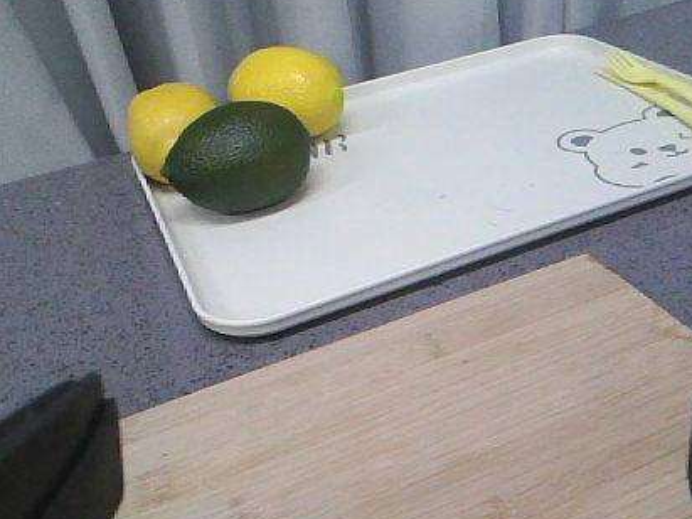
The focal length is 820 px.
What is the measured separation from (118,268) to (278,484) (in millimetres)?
217

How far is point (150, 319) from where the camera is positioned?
0.428m

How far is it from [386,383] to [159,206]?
245 millimetres

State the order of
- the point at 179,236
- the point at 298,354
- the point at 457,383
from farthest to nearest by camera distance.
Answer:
the point at 179,236 → the point at 298,354 → the point at 457,383

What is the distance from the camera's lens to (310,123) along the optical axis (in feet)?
1.830

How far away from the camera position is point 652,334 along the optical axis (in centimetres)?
33.7

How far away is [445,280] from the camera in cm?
41.8

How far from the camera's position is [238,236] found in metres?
0.483

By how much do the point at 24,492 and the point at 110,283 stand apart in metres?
0.394

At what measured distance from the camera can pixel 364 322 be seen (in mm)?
396

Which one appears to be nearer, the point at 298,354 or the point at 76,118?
the point at 298,354

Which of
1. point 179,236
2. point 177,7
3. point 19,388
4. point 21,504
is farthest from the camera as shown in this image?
point 177,7

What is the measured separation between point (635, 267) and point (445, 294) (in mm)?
96

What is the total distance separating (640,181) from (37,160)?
0.412 metres

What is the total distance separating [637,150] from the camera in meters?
0.506

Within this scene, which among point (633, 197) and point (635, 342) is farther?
point (633, 197)

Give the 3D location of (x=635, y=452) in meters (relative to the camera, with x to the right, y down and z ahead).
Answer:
(0.102, 0.068, 0.288)

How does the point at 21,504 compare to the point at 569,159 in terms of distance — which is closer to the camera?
the point at 21,504

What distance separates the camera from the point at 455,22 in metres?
0.688

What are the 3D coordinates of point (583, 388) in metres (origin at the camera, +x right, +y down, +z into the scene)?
(0.092, 0.050, 0.318)

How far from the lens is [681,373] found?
31.6 cm

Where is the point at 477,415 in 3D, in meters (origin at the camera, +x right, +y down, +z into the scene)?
(0.050, 0.059, 0.314)

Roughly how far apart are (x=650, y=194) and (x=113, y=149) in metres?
0.394
